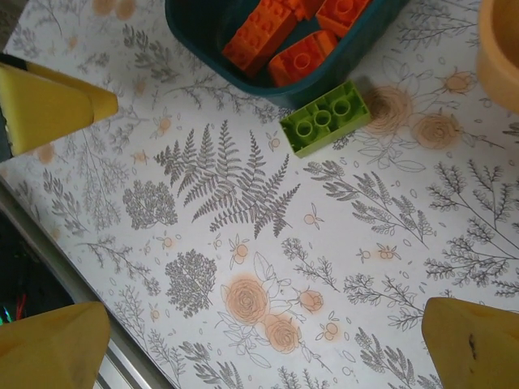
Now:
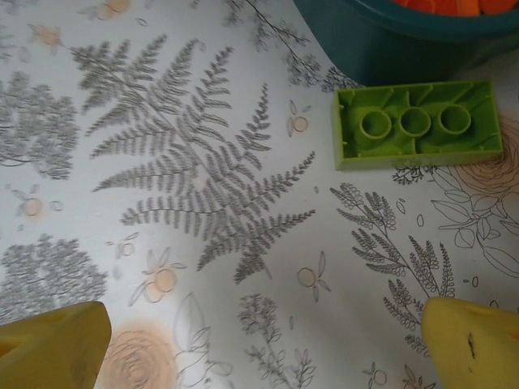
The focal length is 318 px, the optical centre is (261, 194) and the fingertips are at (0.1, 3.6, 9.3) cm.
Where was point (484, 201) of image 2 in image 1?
[386, 138]
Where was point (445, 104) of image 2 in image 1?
[334, 102]
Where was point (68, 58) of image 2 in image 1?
[154, 163]
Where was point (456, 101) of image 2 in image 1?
[339, 98]
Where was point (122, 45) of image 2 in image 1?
[175, 144]
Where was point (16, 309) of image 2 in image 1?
[181, 293]
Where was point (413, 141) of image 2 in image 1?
[327, 127]
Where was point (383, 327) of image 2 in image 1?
[358, 227]
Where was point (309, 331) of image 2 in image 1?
[321, 246]
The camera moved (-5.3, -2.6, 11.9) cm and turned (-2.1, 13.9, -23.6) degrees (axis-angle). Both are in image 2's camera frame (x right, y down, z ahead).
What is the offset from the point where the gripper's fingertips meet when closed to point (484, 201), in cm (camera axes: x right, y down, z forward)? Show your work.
Same point in image 1: (386, 138)
Lens distortion: small
With the camera's turn undone = (386, 138) rotated by (2.1, -13.9, 23.6) degrees = (319, 167)
Parallax in x = 319 − 484 = -165 px
Pixels from centre = 319 − 261 = 58 px
Depth = (focal length × move right − pixels from centre × move ahead) ÷ parallax = (318 × (-5.3) − 58 × 11.9) ÷ (-165) = (-1685.4 − 690.2) ÷ (-165) = -2375.6 ÷ (-165) = 14.4 cm
Right of the camera = (x − centre x) × depth ÷ focal length = (484 − 261) × 14.4 ÷ 318 = 10.1 cm
Down from the camera = (y − centre y) × depth ÷ focal length = (201 − 194) × 14.4 ÷ 318 = 0.3 cm
Offset = (right, down, depth) − fingertips = (10.1, 0.3, 14.4) − (0.1, 3.6, 9.3) = (10.0, -3.3, 5.1) cm
If I closed now, would that point be between the fingertips? no
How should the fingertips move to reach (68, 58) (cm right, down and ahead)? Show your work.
Same point in image 1: (154, 163)
Lens distortion: small
With the camera's turn undone = (154, 163) rotated by (2.1, -13.9, 23.6) degrees = (88, 85)
Parallax in y = 85 − 58 = 27 px
Pixels from centre = 85 − 194 = -109 px
Depth = (focal length × move down − pixels from centre × move ahead) ÷ parallax = (318 × (-2.6) − (-109) × 11.9) ÷ 27 = (-826.8 − (-1297.1)) ÷ 27 = 470.3 ÷ 27 = 17.4 cm
Right of the camera ≈ -10.7 cm
Down from the camera ≈ -7.6 cm
Offset = (right, down, depth) − fingertips = (-10.7, -7.6, 17.4) − (0.1, 3.6, 9.3) = (-10.8, -11.2, 8.1) cm
If I closed now, would that point be between the fingertips? no
